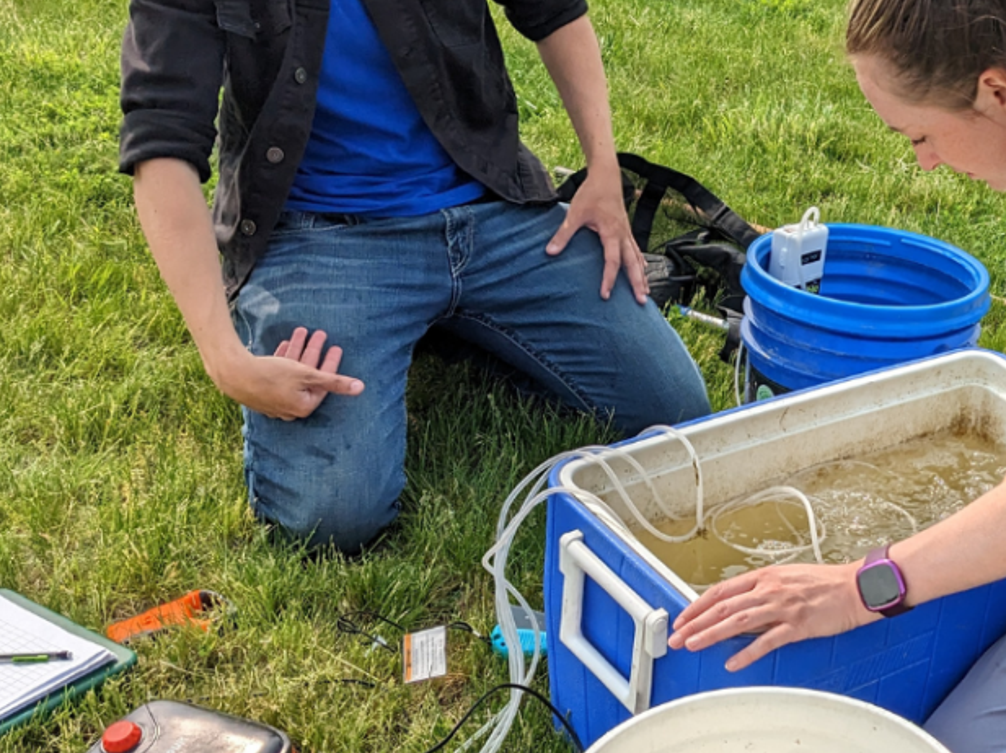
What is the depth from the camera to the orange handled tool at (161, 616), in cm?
236.1
